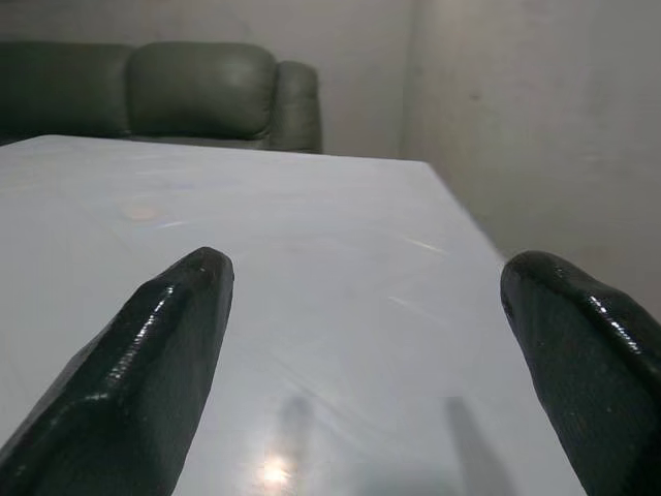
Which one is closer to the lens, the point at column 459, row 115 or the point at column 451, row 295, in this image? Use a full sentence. Looking at the point at column 459, row 115 and the point at column 451, row 295, the camera sits closer to the point at column 451, row 295.
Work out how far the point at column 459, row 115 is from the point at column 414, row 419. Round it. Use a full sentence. As the crow flies, the point at column 459, row 115 to the point at column 414, row 419 is 31 inches.
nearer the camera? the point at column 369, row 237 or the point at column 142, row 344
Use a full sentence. Between the point at column 369, row 237 and the point at column 142, row 344, the one that comes first in depth is the point at column 142, row 344.
